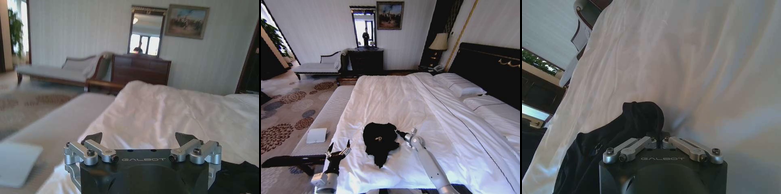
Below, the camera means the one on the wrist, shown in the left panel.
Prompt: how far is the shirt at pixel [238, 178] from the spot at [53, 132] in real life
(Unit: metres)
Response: ~0.86 meters

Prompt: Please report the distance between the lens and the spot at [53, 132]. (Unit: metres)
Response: ~0.89 meters

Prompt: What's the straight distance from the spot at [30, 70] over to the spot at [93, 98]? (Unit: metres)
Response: ~2.33 meters

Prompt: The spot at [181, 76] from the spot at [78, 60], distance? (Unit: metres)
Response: ~2.34 meters

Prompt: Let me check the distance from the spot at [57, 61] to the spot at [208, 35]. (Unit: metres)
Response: ~3.39 meters

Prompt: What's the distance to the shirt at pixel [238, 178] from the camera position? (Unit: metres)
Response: ~0.43 meters

